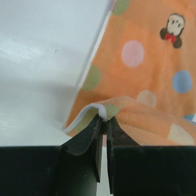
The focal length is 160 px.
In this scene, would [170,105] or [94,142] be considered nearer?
[94,142]

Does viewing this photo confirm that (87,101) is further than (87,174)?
Yes

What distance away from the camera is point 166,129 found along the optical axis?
0.171 meters

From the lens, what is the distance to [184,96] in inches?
12.37

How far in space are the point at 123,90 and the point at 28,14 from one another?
18.6cm

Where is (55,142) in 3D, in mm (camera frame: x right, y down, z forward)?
(-70, 73, 272)

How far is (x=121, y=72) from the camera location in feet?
0.912

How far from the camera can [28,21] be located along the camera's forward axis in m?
0.240

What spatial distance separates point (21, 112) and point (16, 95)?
27mm

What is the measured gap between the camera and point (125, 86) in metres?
0.283

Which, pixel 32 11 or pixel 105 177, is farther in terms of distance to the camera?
pixel 105 177

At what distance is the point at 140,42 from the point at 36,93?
19.3 cm

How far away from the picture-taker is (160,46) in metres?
0.287

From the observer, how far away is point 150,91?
0.970 ft

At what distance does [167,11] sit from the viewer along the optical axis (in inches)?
11.09

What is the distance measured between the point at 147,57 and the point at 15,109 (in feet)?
0.775

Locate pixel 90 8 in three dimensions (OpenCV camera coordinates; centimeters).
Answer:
(-1.1, -14.2, 25.5)
